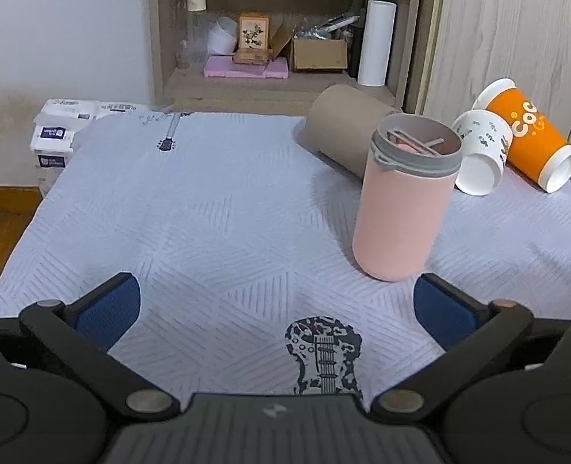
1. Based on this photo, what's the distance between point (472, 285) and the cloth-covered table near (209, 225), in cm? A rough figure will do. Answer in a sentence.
They're about 22 cm apart.
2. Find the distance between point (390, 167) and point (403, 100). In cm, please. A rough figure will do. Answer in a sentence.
It comes to 62 cm.
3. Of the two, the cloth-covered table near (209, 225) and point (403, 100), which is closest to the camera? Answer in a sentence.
It's the cloth-covered table near (209, 225).
